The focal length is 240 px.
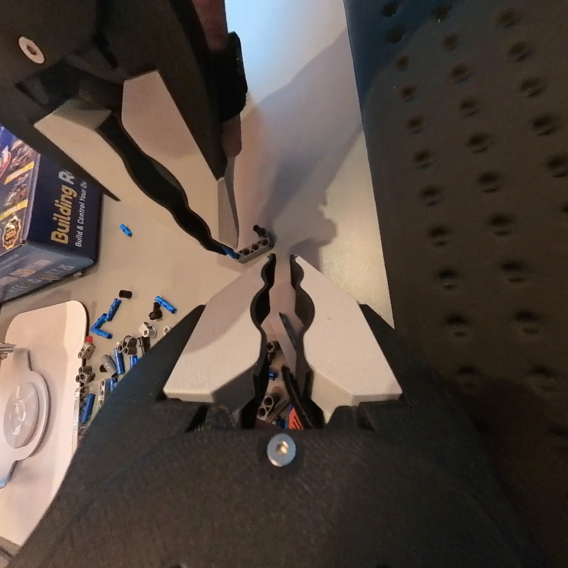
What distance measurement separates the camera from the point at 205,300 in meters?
0.193

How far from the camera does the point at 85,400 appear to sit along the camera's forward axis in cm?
22.6

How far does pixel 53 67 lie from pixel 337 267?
0.488ft

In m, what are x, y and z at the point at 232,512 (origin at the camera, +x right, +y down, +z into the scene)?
(-0.009, 0.039, 0.041)

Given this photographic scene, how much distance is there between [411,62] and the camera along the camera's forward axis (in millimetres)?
138

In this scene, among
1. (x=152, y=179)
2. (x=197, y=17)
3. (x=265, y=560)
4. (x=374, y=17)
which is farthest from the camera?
(x=374, y=17)

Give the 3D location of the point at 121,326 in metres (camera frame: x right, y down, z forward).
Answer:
(-0.155, 0.041, 0.228)

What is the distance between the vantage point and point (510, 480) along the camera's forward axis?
91 mm

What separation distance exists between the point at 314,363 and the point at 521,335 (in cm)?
9.2

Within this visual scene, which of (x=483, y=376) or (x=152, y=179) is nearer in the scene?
(x=483, y=376)

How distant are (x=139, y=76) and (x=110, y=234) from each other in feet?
0.762

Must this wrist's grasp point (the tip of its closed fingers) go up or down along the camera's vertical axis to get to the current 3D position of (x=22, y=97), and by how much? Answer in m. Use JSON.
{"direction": "up", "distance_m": 0.052}

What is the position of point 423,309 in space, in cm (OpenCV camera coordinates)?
(6.8, 1.3, 11.6)

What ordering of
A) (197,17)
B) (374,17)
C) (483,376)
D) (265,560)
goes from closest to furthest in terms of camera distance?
(265,560)
(197,17)
(483,376)
(374,17)

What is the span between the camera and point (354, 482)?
0.045m

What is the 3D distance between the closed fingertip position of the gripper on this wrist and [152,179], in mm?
83

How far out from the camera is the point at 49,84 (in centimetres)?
8.4

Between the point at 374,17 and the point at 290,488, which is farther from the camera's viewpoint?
the point at 374,17

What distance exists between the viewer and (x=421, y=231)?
0.121m

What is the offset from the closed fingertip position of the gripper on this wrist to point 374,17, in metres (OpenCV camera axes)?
(0.058, -0.157, 0.002)

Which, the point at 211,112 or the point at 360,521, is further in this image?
the point at 211,112

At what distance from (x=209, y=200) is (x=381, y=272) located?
4.11 inches

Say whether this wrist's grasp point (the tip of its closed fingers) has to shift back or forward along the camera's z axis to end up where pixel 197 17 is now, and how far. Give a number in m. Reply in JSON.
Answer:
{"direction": "back", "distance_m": 0.078}

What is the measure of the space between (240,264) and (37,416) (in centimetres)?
26.6

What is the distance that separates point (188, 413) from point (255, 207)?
0.525 feet

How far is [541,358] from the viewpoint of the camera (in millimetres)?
94

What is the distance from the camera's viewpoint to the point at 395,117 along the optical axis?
0.448 feet
